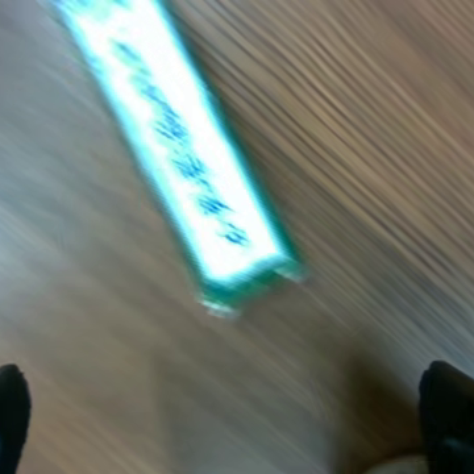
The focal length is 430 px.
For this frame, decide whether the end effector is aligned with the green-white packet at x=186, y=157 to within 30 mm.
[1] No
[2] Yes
[1] No
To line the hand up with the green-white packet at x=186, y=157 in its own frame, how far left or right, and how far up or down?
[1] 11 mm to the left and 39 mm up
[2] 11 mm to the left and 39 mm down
[1] 11 mm to the left and 39 mm up
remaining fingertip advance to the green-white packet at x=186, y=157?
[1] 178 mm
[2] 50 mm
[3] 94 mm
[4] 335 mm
[2] 50 mm
